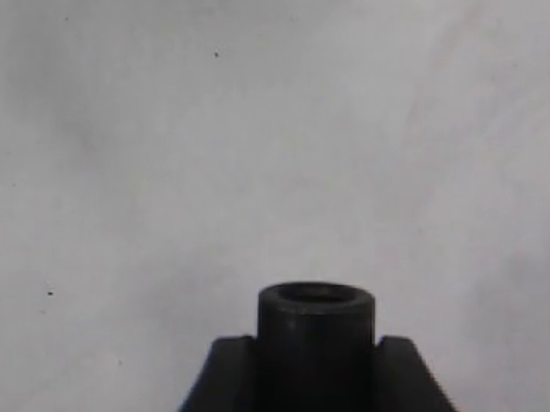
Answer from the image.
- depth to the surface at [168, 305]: 11.4 inches
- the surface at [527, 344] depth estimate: 11.4 inches
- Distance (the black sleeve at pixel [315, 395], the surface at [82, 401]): 7.9 inches
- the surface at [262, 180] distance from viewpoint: 11.4 inches
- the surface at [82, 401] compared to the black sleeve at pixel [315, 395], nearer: the black sleeve at pixel [315, 395]
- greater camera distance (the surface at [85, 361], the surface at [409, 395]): the surface at [85, 361]
